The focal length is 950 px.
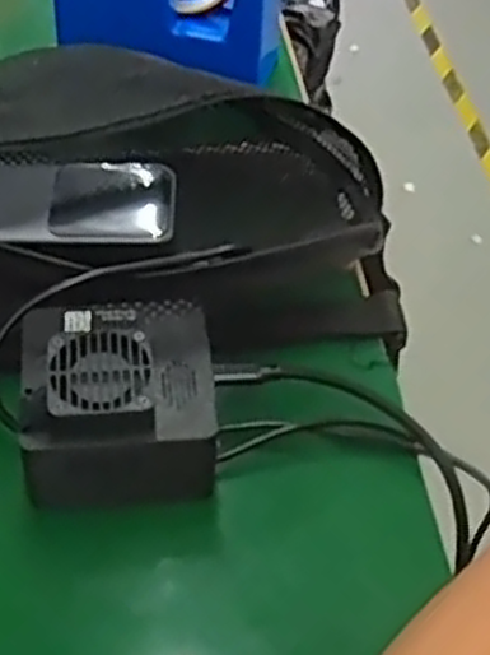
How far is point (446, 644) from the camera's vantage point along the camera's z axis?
285mm

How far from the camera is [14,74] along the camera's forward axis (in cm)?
48.0

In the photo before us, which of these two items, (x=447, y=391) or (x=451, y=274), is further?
(x=451, y=274)

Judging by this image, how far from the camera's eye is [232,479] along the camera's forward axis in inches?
16.00

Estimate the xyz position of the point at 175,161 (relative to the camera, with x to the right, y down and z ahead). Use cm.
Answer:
(-4.1, -9.5, 54.5)

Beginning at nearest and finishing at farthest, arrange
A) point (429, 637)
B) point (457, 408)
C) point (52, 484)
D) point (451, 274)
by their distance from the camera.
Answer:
point (429, 637) → point (52, 484) → point (457, 408) → point (451, 274)

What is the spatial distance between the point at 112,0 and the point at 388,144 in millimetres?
1234

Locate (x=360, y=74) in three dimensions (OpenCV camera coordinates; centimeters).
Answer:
(22.4, -49.4, 188.2)

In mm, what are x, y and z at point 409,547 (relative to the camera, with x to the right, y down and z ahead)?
(66, 89, 391)

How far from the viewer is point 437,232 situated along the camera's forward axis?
1.599 metres

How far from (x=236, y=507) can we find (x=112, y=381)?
0.083 meters

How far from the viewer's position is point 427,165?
68.19 inches

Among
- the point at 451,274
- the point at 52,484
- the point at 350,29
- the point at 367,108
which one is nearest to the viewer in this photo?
the point at 52,484

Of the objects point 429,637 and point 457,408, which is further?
point 457,408

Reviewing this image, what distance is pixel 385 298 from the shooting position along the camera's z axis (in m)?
0.472

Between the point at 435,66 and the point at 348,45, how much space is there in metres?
0.183

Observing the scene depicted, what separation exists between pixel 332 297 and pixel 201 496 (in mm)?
128

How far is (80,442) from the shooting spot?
35.7 centimetres

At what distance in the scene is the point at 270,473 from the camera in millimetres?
408

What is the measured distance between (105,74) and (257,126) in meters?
0.093

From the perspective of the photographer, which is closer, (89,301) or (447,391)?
(89,301)

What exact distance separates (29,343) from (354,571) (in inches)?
6.39

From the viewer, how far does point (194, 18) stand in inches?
22.62
